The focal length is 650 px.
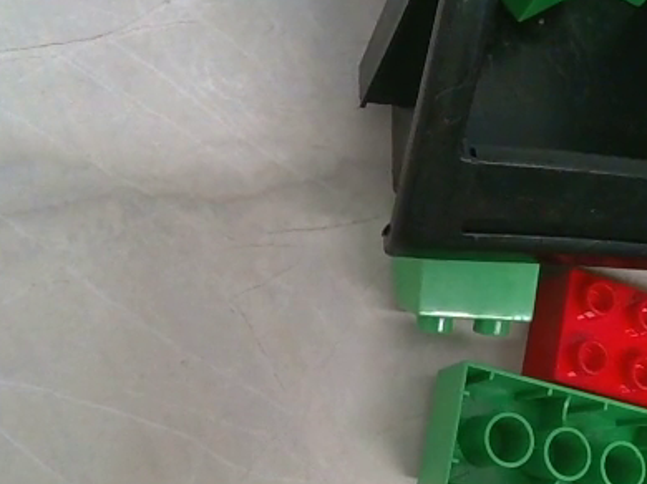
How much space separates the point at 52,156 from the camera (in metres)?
0.173

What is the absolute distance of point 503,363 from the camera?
17.9cm

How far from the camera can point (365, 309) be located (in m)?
0.176

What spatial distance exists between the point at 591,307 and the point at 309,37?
0.368 ft

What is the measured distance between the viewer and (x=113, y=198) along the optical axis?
172 mm

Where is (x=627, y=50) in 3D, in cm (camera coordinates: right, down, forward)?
(10.3, -6.5, 21.7)

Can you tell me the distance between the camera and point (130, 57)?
0.608ft

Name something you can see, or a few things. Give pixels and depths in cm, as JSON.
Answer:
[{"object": "upturned green lego", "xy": [551, 441], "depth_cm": 15.8}, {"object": "black bin", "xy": [603, 198], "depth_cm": 14.8}, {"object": "red lego", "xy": [646, 350], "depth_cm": 16.7}]

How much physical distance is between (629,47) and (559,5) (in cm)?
2.8

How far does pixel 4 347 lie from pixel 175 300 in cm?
4.0

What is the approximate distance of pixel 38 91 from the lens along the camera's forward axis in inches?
6.99

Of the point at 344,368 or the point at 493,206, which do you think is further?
the point at 344,368

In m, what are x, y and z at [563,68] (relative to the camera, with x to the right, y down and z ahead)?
(0.077, -0.056, 0.209)

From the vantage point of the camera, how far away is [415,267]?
160 mm

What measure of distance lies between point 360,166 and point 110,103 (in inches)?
2.71

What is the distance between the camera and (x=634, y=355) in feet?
0.543

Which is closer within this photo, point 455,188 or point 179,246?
point 455,188
